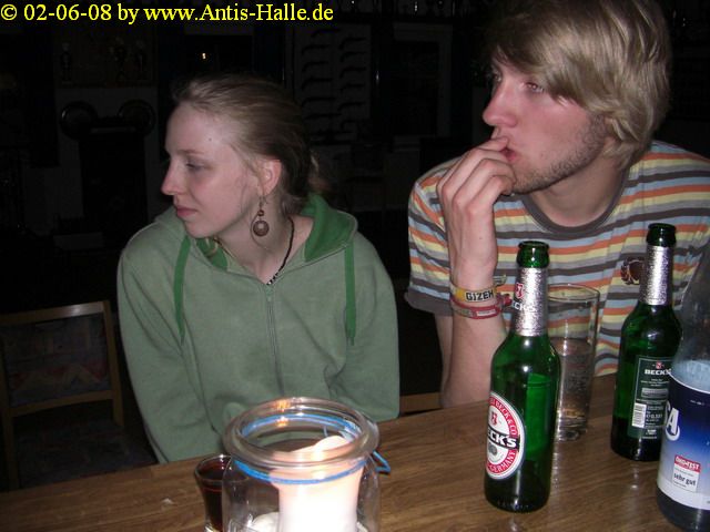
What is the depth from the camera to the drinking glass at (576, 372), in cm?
84.7
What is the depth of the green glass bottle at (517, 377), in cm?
69.2
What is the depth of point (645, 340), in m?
0.763
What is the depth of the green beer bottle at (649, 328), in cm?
79.3
